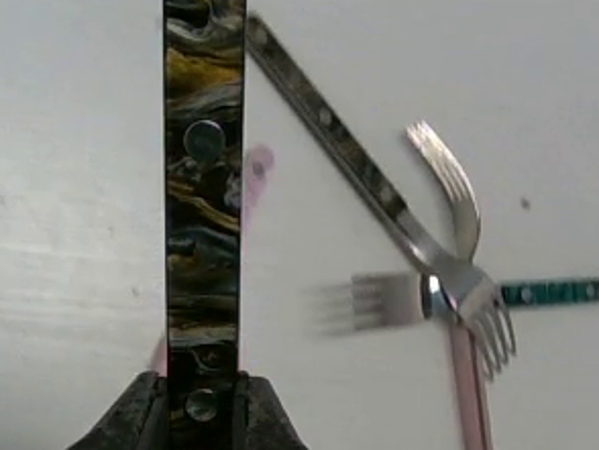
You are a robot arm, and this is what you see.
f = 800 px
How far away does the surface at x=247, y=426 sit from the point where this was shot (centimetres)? About 11.0 centimeters.
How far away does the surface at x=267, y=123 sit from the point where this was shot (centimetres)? About 36.9 centimeters.
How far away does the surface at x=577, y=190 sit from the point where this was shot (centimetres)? About 44.7 centimeters.
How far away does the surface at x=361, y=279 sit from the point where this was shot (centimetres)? About 38.0 centimeters.
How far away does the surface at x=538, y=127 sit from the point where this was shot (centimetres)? About 44.1 centimeters.
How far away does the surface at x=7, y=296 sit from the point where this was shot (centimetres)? About 30.8 centimeters.
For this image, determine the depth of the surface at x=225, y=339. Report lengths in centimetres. About 13.0 centimeters.
